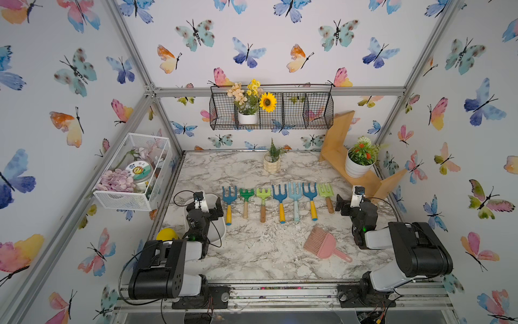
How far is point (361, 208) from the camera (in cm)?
73.6
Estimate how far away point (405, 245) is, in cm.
47.5
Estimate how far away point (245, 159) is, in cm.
119.8
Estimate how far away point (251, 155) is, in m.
1.231
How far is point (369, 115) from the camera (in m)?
1.049
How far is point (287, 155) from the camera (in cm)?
122.2
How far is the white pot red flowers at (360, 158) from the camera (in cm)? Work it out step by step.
Opposite edges: (348, 175), (371, 142)
True size ≈ 18.3 cm
Apparent size = sqrt((371 - 348)^2 + (175 - 142)^2) = 40 px
Focal length ≈ 200 px
Distance = focal length * true size / apparent size = 200 * 18.3 / 40 = 91.5 cm
